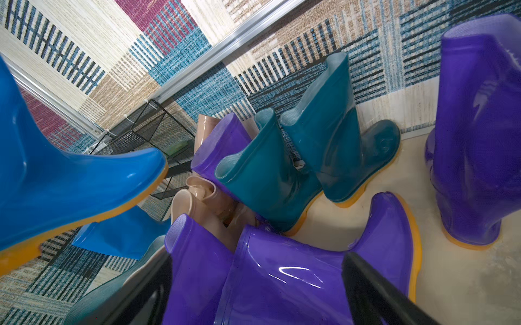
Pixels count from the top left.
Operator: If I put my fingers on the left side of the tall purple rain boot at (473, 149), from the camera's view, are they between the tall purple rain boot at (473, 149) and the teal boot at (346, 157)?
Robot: yes
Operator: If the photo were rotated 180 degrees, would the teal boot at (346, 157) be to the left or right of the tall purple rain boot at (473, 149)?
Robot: right
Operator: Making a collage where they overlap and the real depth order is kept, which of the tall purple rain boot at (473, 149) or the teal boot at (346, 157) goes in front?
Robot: the tall purple rain boot
